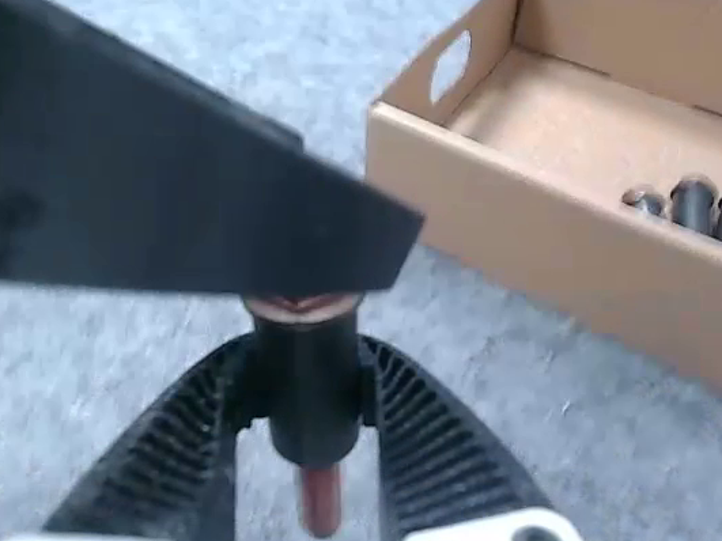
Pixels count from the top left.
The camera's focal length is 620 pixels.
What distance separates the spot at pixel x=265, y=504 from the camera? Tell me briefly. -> Relative to the camera, the spot at pixel x=265, y=504 sits at a depth of 218mm.
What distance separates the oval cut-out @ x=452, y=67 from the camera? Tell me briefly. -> Relative to the camera, the oval cut-out @ x=452, y=67 sits at a depth of 369mm.
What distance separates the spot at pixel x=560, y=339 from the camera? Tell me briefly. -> Relative to the camera, the spot at pixel x=560, y=339 sits at a depth of 258mm.
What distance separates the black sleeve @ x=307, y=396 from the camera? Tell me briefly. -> Relative to the camera, the black sleeve @ x=307, y=396 sits at a depth of 116mm.
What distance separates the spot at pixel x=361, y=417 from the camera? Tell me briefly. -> Relative to the camera, the spot at pixel x=361, y=417 sits at a depth of 127mm.
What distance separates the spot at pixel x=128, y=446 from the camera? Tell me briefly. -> Relative to the camera, the spot at pixel x=128, y=446 sits at a depth of 94mm.
